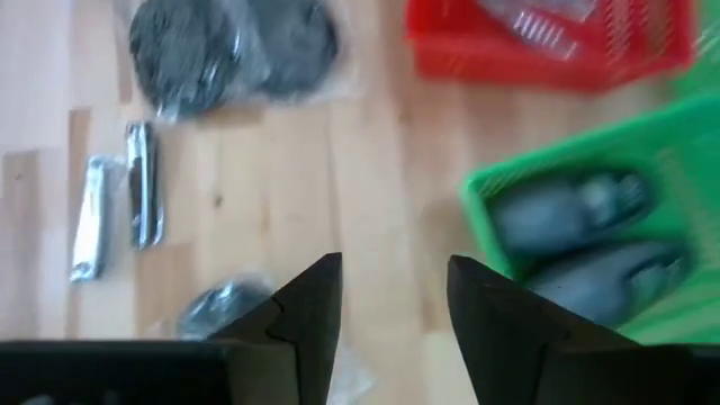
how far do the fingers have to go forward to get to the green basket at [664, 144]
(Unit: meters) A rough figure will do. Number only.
0.12
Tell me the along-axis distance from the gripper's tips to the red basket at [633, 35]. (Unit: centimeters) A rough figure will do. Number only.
15
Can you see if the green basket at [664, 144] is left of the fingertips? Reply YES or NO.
NO
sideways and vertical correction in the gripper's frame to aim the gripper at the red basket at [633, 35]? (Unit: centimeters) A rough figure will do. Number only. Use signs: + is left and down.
-16, -7
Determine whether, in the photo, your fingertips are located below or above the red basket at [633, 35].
below
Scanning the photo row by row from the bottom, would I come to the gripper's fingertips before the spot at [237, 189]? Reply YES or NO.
YES
